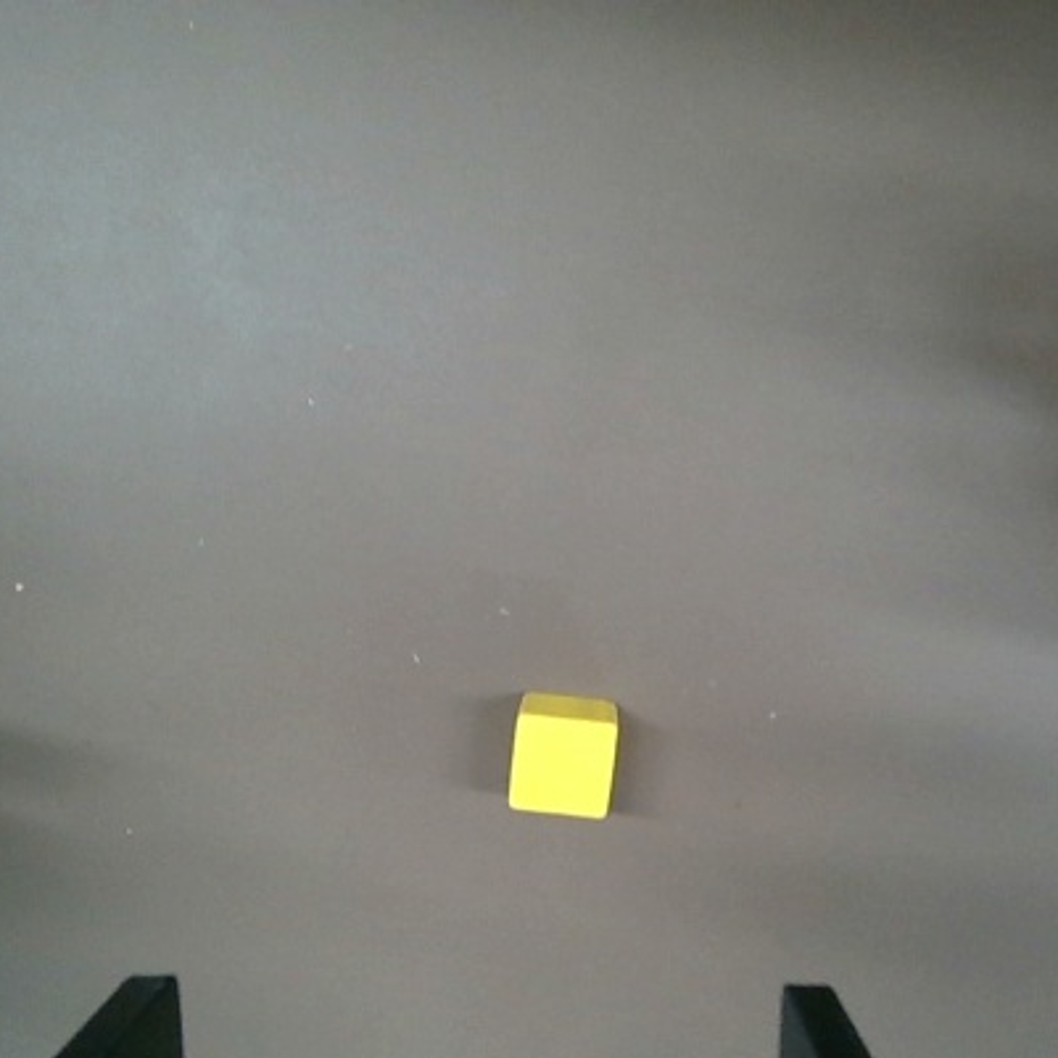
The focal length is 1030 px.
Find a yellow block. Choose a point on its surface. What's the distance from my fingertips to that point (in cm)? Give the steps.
Where the fingertips would meet: at (490, 1009), depth ~ 16.4 cm
Yellow block: at (560, 755), depth ~ 50.3 cm
Ahead = object depth - fingertip depth = 50.3 - 16.4 = 33.9 cm
Right of the fingertips ~ 1.2 cm
Down from the fingertips ~ -0.1 cm
Distance = sqrt(ahead**2 + right**2 + down**2) = sqrt(33.9**2 + 1.2**2 + (-0.1)**2) = 33.9 cm
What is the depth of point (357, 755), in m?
0.559
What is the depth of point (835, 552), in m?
0.526
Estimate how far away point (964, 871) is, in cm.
55.5
